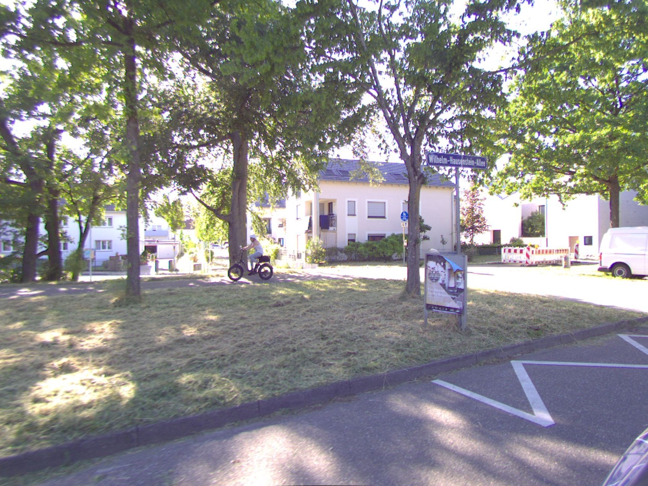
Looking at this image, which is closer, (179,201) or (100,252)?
(179,201)

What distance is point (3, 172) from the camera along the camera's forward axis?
66.3 ft

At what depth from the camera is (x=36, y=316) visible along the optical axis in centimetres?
720

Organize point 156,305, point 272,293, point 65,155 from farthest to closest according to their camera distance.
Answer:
point 65,155 > point 272,293 > point 156,305

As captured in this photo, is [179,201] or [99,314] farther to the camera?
[179,201]

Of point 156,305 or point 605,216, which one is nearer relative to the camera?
point 156,305

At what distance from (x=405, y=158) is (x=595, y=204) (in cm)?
4530

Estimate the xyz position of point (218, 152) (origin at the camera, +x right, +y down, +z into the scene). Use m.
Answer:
(-5.21, -4.30, 19.89)

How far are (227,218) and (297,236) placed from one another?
22.1m

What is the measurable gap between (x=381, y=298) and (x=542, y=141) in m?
16.3

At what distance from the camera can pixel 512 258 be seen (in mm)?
26264

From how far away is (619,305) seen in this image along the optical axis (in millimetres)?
9390

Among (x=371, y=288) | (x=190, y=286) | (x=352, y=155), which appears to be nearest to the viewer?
(x=371, y=288)

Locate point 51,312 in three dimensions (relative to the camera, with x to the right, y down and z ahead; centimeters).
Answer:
(-524, 128, 778)

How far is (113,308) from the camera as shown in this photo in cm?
812

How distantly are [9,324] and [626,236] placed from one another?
787 inches

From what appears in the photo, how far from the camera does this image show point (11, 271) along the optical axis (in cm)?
1775

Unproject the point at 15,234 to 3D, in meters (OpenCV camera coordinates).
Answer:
(-13.66, -0.37, 17.88)

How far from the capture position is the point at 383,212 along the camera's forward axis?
122ft

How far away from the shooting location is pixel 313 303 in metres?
8.25

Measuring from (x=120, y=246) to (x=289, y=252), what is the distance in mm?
22199

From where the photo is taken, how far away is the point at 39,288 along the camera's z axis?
12.2m

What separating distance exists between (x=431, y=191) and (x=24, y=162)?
104ft
